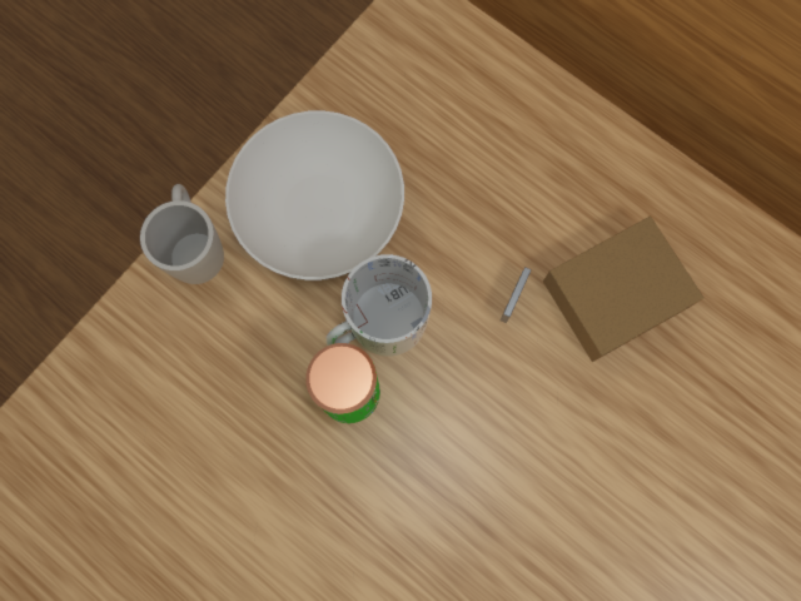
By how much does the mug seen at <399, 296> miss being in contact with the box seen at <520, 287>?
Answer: about 78 mm
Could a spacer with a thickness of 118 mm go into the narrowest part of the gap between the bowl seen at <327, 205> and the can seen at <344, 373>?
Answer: nope
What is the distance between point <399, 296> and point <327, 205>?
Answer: about 132 mm
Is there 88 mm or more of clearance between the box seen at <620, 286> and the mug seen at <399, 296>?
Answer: yep
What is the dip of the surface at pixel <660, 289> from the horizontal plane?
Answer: about 0°
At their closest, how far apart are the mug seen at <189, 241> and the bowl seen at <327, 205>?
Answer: about 16 mm
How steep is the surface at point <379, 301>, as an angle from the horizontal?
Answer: about 0°
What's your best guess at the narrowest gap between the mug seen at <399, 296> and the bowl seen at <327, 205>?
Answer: about 9 mm
